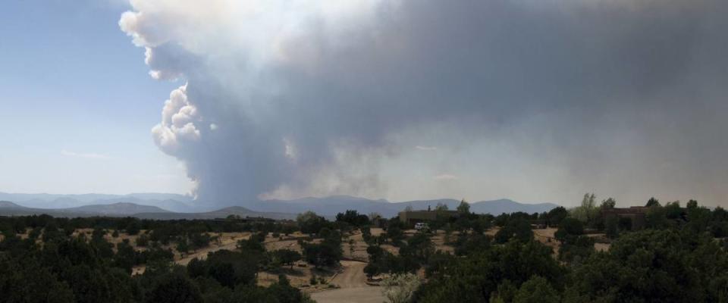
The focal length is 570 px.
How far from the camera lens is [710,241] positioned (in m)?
34.7

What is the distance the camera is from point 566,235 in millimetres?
74062

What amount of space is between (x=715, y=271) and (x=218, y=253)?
44.9 metres

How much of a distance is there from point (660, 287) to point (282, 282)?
103ft

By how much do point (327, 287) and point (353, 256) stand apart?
58.9ft

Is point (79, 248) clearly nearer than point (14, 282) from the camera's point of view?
No

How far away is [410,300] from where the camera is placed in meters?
41.7

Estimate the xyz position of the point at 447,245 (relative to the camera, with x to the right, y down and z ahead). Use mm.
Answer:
(10879, 12270, 75000)

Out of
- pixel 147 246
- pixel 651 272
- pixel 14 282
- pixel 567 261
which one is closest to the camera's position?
pixel 14 282

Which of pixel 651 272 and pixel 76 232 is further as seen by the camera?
pixel 76 232

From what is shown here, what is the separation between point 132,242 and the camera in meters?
75.0

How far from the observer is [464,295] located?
77.7ft

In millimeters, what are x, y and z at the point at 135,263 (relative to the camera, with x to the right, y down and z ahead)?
(-23440, 11545, 58688)

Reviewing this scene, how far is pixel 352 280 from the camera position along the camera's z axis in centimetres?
5812

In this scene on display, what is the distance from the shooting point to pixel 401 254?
65500 mm

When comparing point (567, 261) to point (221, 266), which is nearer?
point (221, 266)

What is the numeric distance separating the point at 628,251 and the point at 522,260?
429 cm

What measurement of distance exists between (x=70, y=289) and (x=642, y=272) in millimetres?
20773

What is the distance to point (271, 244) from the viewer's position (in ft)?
252

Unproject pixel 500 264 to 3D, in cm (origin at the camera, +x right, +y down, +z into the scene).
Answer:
(609, 504, 2547)

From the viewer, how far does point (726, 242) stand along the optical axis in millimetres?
65438

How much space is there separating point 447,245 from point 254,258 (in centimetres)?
2823

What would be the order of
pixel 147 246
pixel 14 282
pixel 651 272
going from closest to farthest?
pixel 14 282
pixel 651 272
pixel 147 246
